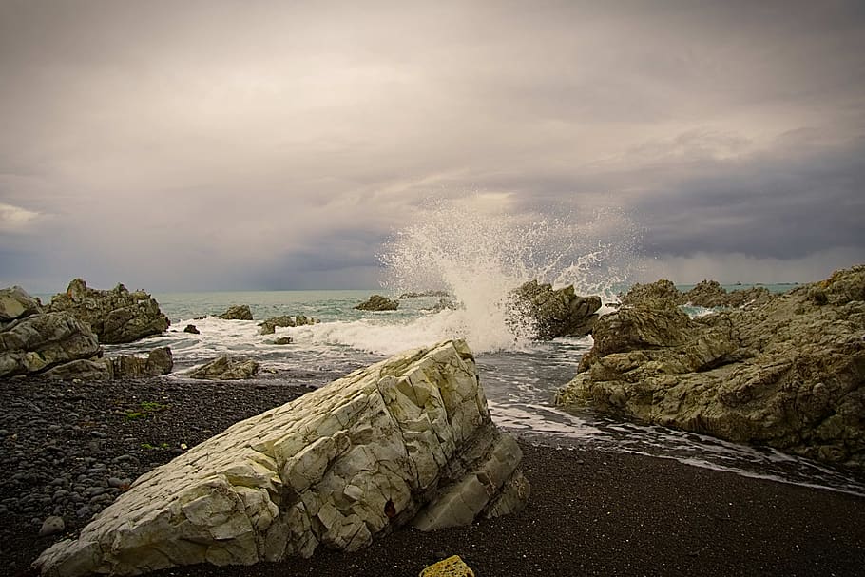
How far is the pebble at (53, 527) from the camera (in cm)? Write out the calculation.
Endpoints: (38, 531), (65, 523)
Real size ≈ 28.3 cm
Size in pixels = √((65 − 38)² + (531 − 523)²) = 28 px
Focal length ≈ 500 px
Distance = focal length × real size / size in pixels = 500 × 28.3 / 28 = 505.4 cm
